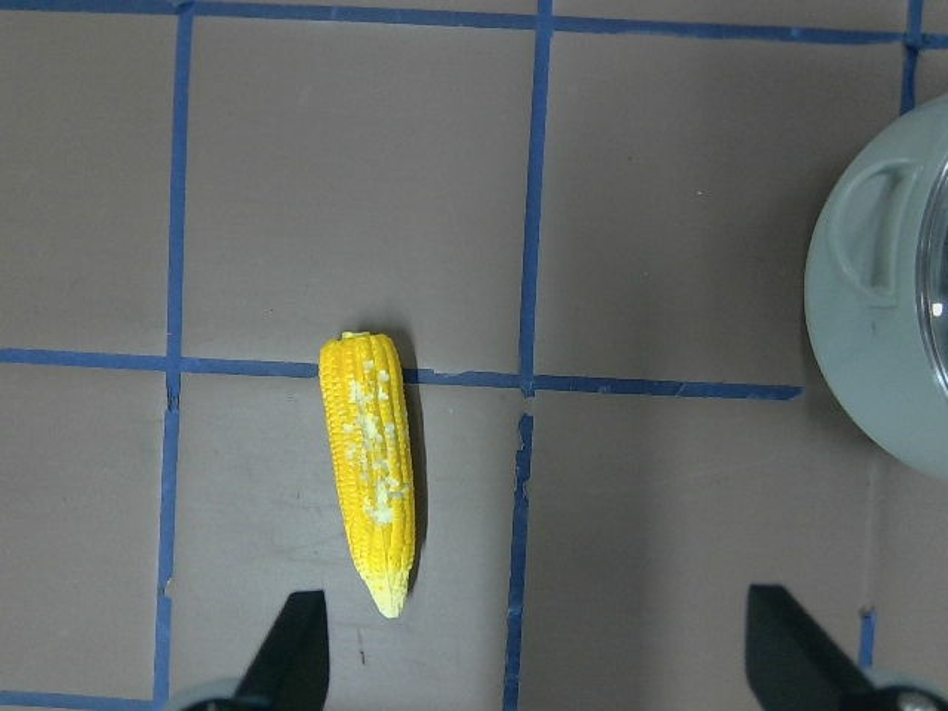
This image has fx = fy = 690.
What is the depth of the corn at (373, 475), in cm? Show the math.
Actual size ≈ 18.3 cm
Endpoints: (355, 334), (391, 616)
Size in the image = sqrt((391 - 355)^2 + (616 - 334)^2) = 284 px
Distance from the camera = focal length * actual size / size in the image = 690 * 18.3 / 284 = 44.5 cm
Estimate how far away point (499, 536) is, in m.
0.47
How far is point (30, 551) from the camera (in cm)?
47.0
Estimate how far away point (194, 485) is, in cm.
46.8
